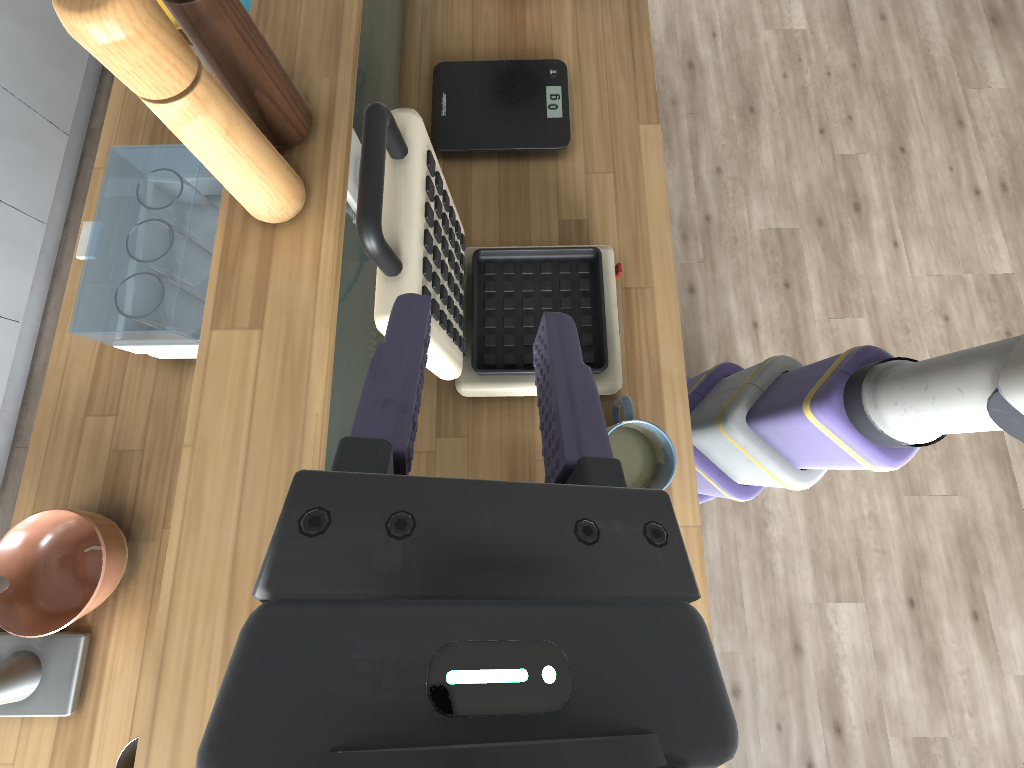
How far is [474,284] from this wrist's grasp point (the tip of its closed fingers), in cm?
39.7

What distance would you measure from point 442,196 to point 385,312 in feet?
0.55

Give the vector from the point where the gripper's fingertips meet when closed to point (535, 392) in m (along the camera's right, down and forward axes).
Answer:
(0.039, 0.031, 0.382)

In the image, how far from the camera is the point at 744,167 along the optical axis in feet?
5.40

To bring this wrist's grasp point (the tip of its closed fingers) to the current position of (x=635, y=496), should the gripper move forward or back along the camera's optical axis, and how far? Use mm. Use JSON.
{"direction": "back", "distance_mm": 54}

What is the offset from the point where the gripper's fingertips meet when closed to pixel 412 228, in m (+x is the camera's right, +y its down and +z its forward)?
(-0.068, -0.100, 0.175)

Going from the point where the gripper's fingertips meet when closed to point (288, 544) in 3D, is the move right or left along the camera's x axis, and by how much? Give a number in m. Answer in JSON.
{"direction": "left", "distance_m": 0.024}

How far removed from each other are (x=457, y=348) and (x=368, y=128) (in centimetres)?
21.6

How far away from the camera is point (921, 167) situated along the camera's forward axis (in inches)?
64.33

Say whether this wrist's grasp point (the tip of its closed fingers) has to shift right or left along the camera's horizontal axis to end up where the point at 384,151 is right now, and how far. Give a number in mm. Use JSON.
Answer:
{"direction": "left", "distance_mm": 77}

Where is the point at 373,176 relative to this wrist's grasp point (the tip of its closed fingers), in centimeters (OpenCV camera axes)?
(-8.1, -11.5, 12.6)

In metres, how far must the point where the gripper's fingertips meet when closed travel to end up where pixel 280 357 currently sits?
0.28

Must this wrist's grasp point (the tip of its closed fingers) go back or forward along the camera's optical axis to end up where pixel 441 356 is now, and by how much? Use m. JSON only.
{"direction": "forward", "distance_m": 0.245}

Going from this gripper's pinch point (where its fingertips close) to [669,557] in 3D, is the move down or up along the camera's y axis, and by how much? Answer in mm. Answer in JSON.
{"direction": "down", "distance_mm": 50}

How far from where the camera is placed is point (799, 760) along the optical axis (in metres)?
1.22

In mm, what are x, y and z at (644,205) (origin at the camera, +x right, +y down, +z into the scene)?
(205, -276, 608)

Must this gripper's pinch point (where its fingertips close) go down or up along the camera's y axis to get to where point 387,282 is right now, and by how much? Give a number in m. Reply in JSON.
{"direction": "up", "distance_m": 0.055}

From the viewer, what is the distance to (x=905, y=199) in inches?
63.21

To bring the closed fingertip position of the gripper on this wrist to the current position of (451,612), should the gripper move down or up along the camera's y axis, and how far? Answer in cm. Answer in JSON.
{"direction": "down", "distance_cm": 5.3}

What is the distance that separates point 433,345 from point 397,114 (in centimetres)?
18.8
